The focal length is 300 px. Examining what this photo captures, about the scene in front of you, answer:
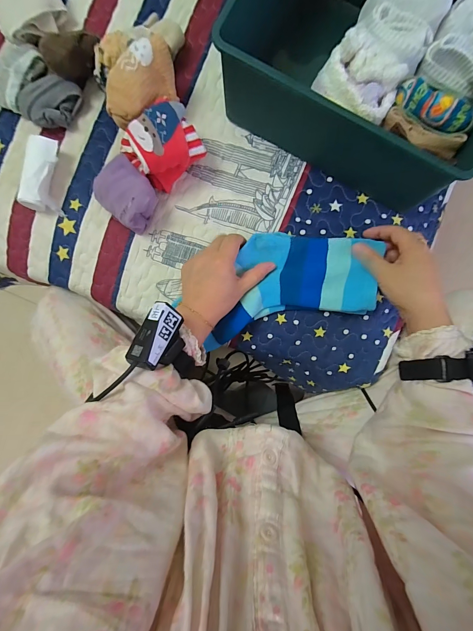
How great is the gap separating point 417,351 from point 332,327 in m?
0.117

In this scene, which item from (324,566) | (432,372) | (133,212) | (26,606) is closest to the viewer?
(26,606)

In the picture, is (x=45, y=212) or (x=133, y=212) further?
(x=45, y=212)

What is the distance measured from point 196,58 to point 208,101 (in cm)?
6.4

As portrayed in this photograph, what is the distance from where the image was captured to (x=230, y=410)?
52.3 centimetres

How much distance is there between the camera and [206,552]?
0.206 metres

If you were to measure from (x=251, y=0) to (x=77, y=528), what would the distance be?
0.521 meters

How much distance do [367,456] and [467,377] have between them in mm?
140

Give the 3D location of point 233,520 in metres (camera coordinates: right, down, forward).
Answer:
(-0.002, 0.183, 0.249)

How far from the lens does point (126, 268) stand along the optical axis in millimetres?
438

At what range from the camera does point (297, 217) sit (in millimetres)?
428

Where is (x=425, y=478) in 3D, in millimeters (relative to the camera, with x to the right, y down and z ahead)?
(186, 162, 287)

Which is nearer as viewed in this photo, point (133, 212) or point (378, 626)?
point (378, 626)

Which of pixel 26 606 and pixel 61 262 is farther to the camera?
pixel 61 262

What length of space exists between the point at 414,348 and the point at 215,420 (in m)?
0.268

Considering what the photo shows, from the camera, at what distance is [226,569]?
0.659 feet

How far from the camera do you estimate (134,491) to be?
0.266 meters

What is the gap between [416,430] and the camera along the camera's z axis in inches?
11.85

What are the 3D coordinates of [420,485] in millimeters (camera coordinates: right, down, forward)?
(183, 170, 288)

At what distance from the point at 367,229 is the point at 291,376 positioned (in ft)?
0.774

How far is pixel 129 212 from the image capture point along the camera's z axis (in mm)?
390

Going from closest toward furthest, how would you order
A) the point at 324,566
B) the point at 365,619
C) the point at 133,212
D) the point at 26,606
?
the point at 26,606, the point at 365,619, the point at 324,566, the point at 133,212

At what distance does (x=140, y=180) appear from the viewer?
0.390 meters
